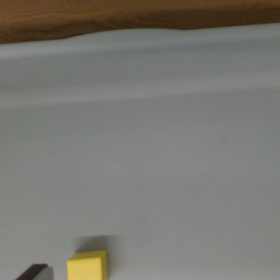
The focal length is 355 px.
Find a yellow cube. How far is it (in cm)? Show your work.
Location: (87, 266)
Edges: (66, 266), (107, 264)
Size in the image = sqrt((107 - 66)**2 + (266 - 264)**2) = 41 px
Physical size ~ 5.6 cm
Depth = focal length * physical size / size in the image = 355 * 5.6 / 41 = 48.5 cm
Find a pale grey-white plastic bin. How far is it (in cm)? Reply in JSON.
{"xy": [174, 52], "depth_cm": 45.8}
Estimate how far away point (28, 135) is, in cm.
51.3
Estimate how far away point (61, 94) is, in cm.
51.5
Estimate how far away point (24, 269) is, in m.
0.505
